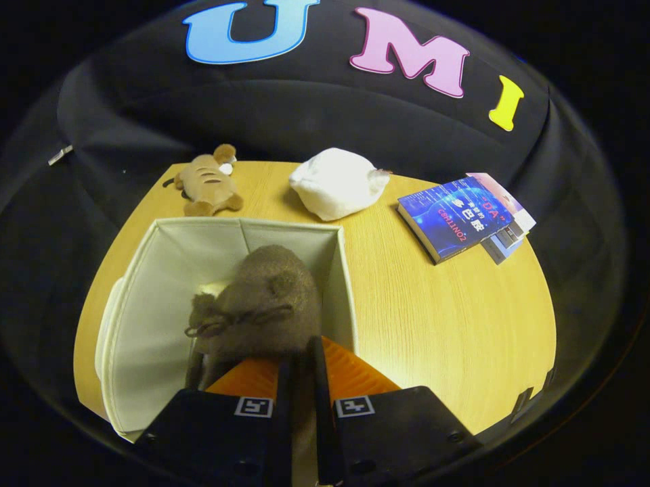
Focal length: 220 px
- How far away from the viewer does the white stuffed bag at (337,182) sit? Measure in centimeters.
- 35.8 cm
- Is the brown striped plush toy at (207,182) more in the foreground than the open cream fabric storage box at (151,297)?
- No
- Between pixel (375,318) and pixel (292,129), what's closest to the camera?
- Pixel (375,318)
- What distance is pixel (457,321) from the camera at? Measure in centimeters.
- 32.6 cm
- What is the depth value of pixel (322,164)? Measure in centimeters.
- 36.5 cm
